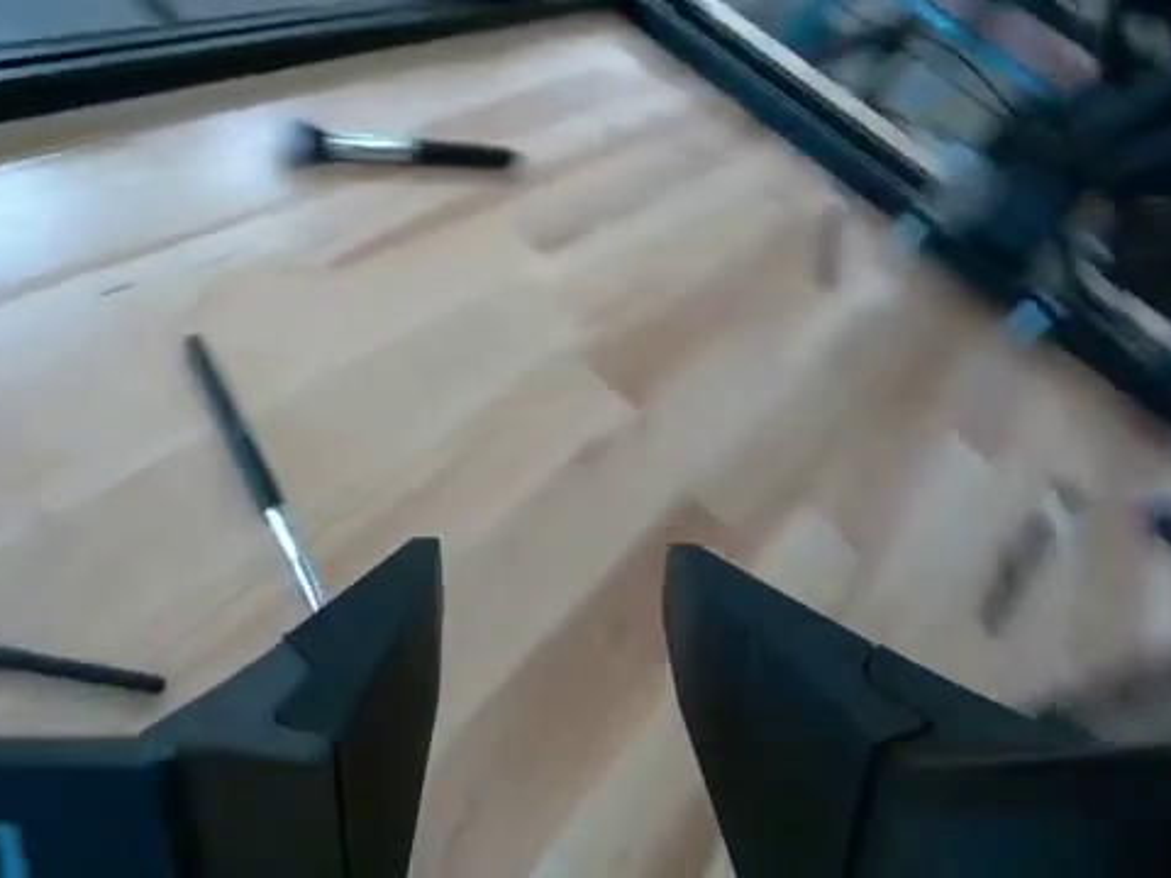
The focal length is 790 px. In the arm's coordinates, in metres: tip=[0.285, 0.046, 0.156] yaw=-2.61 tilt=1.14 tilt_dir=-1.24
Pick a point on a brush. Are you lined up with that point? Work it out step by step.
Brush: at (252, 469)
Where the gripper would land if lowered vertically: (310, 871)
Error right in the picture ~ -0.042 m
Error up in the picture ~ 0.122 m
Picture right, in the arm's axes = (cos(yaw), sin(yaw)) = (cos(-2.61), sin(-2.61)) = (-0.862, -0.507)
Picture up, in the arm's axes = (-sin(yaw), cos(yaw)) = (0.507, -0.862)
Move = error right * picture right + error up * picture up = -0.042 * (-0.862, -0.507) + 0.122 * (0.507, -0.862) = (0.098, -0.084) m
Goal = tip + move = (0.285, 0.046) + (0.098, -0.084) = (0.383, -0.038) m
Length of the move = sqrt(0.098**2 + (-0.084)**2) = 0.129 m
Lined up (within 0.02 m)? 0.129 >= 0.02, so no
